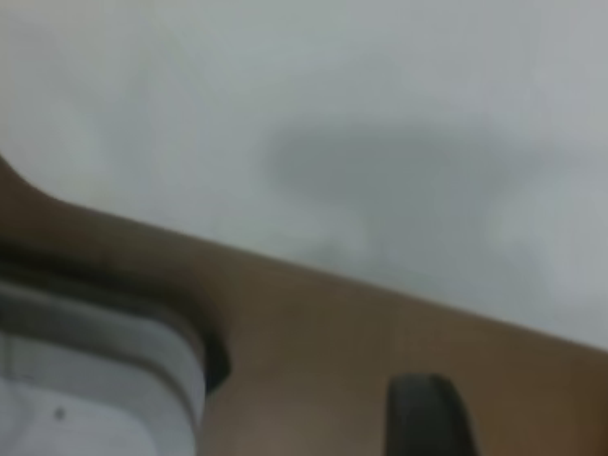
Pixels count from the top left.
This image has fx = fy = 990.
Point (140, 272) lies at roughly 4.1 ft from the camera.
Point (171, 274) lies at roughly 4.1 ft from the camera.
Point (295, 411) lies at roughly 4.2 ft from the camera.
